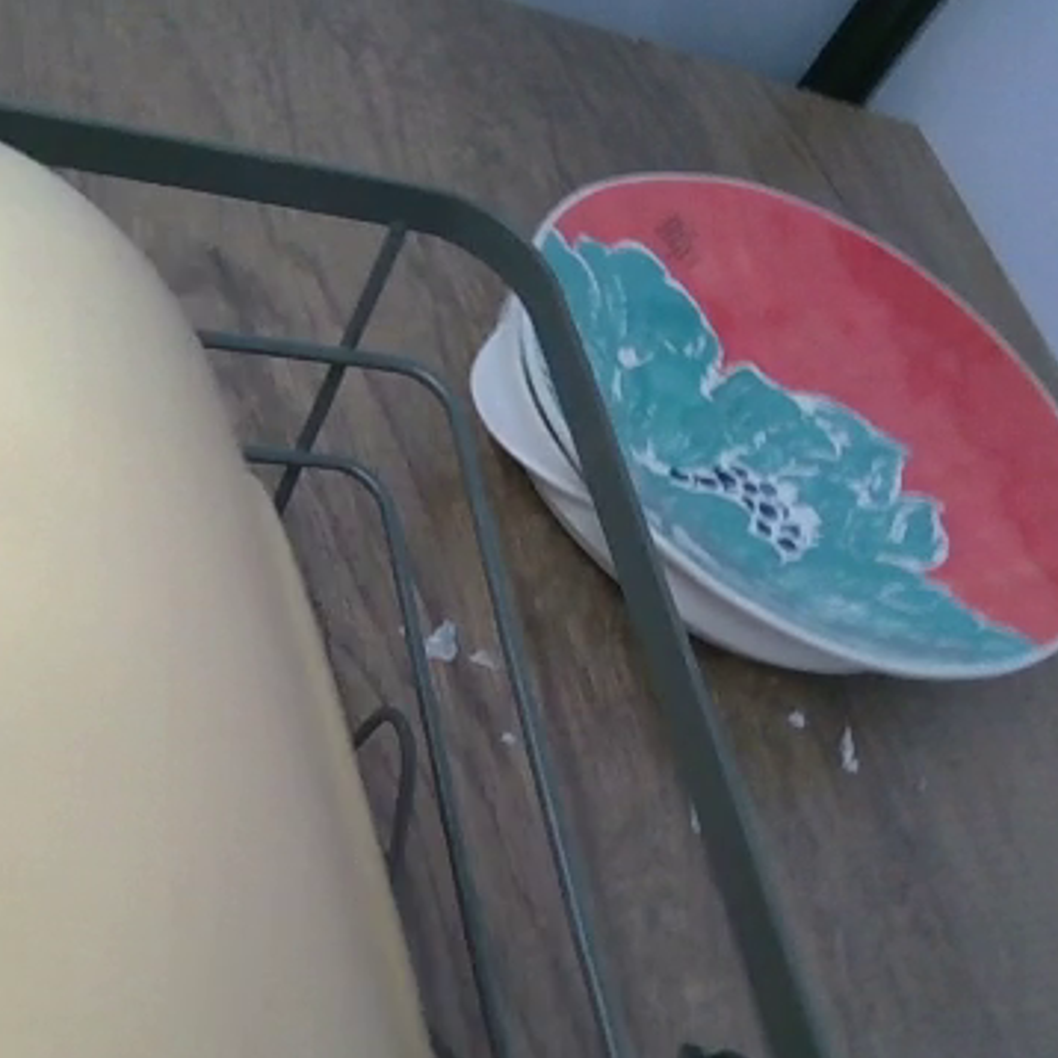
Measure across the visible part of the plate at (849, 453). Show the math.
Actual span ≈ 21.3 cm
Edges: (583, 193), (1045, 655)
Span in the image = sqrt((1045 - 583)^2 + (655 - 193)^2) = 653 px
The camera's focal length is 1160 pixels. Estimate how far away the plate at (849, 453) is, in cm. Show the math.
Distance from the camera = focal length * actual span / span in the image = 1160 * 21.3 / 653 = 37.8 cm
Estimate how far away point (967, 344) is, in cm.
42.5
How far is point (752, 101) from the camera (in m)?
0.56
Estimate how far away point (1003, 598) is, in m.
0.36
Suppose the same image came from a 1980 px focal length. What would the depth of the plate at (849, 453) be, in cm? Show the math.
Distance from the camera = focal length * actual span / span in the image = 1980 * 21.3 / 653 = 64.6 cm
